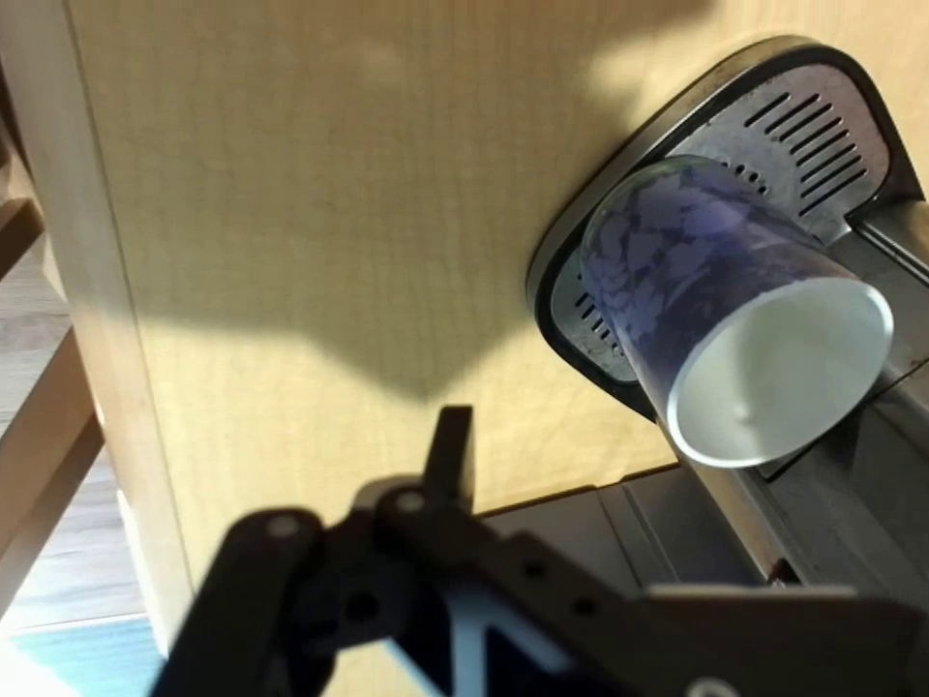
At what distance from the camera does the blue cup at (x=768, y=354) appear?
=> Roughly 25.1 cm from the viewpoint.
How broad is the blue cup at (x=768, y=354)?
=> Approximately 8.1 cm.
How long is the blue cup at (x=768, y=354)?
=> Approximately 12.0 cm.
